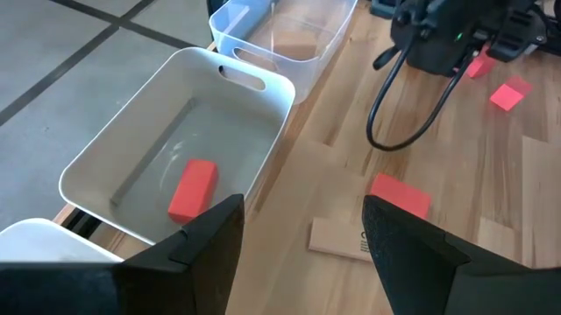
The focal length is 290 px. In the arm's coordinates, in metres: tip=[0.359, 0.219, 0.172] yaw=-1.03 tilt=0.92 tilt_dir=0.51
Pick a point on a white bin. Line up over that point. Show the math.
White bin: pixel (131, 143)
Where the gripper would land: (288, 285)
Offset right in the picture ≈ -0.159 m
Offset up in the picture ≈ 0.124 m
Picture right, in the arm's axes = (cos(yaw), sin(yaw)) = (cos(-1.03), sin(-1.03)) = (0.515, -0.857)
Picture up, in the arm's axes = (-sin(yaw), cos(yaw)) = (0.857, 0.515)
Move = offset right × picture right + offset up × picture up = -0.159 × (0.515, -0.857) + 0.124 × (0.857, 0.515) = (0.024, 0.200) m
Target = tip + move = (0.359, 0.219) + (0.024, 0.200) = (0.383, 0.419) m
Distance to move = √(0.024² + 0.200²) = 0.201 m
Lined up already (within 0.02 m)? 0.201 ≥ 0.02, so no
